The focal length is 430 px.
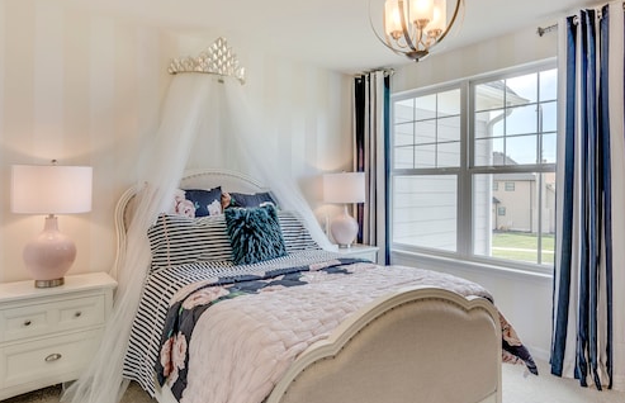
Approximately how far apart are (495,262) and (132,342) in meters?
2.80

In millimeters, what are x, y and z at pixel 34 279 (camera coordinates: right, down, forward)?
(-1681, 471, 2647)

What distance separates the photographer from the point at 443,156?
4.00 meters

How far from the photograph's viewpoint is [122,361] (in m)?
2.54

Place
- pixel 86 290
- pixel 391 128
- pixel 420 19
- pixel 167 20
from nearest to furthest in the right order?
pixel 420 19 → pixel 86 290 → pixel 167 20 → pixel 391 128

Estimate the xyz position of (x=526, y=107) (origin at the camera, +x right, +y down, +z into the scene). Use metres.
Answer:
(1.71, -0.75, 3.38)

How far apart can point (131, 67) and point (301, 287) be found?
7.13ft

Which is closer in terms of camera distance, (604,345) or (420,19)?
(420,19)

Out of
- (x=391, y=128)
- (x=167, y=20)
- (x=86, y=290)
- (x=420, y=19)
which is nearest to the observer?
(x=420, y=19)

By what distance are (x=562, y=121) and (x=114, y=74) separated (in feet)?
10.6

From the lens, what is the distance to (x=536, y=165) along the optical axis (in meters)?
3.29

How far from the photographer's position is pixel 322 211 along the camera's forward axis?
436 centimetres

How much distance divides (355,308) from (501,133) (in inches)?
93.1

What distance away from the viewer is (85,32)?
3.05 meters

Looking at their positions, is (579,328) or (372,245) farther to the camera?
(372,245)

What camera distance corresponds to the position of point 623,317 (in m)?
2.70

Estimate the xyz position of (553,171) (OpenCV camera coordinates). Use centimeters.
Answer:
(182, -23, 321)

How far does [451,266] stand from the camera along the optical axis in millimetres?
3786

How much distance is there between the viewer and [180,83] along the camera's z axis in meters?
3.28

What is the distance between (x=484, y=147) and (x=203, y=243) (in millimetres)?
2461

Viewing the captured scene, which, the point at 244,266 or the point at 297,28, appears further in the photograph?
the point at 297,28

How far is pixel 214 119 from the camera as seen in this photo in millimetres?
3584

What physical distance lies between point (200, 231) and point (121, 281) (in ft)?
1.99
